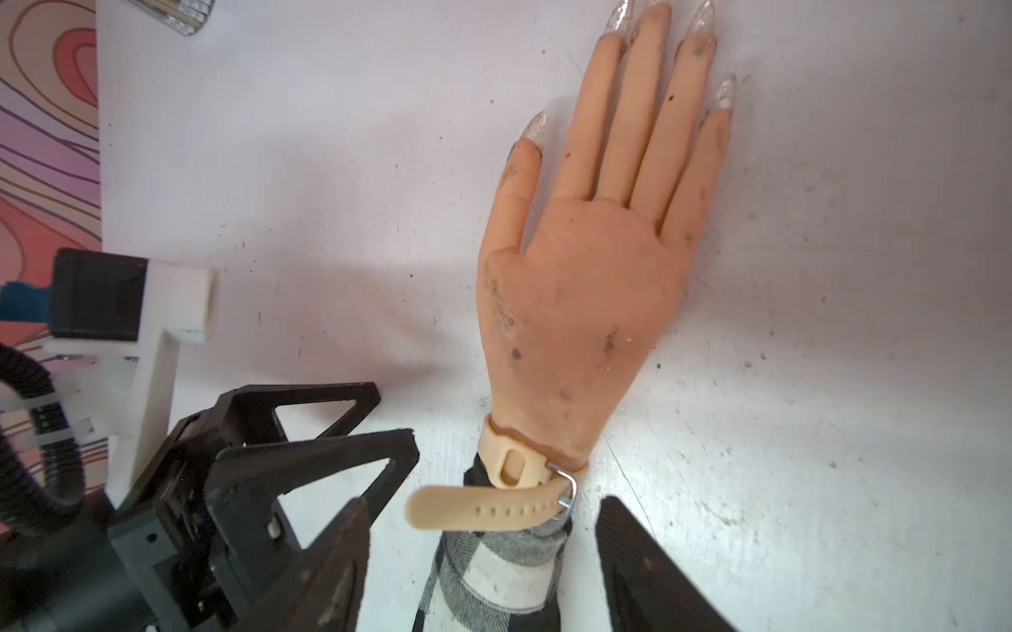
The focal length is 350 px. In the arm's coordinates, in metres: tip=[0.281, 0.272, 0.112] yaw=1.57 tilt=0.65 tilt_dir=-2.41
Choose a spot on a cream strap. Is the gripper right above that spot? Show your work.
Cream strap: at (504, 507)
Going straight down, the gripper lands at: (563, 441)
Offset right in the image: about -0.014 m
Offset up in the image: about -0.017 m
Image right, in the arm's axes = (cos(yaw), sin(yaw)) = (cos(1.57), sin(1.57)) = (0.001, 1.000)
Image up, in the arm's axes = (-sin(yaw), cos(yaw)) = (-1.000, 0.001)
Move = offset right * image right + offset up * image up = -0.014 * (0.001, 1.000) + (-0.017) * (-1.000, 0.001) = (0.017, -0.014) m
Goal = tip + move = (0.281, 0.272) + (0.017, -0.014) = (0.298, 0.258) m
Distance to move = sqrt(0.017^2 + (-0.014)^2) = 0.022 m
Lined up (within 0.02 m)? 0.022 >= 0.02, so no
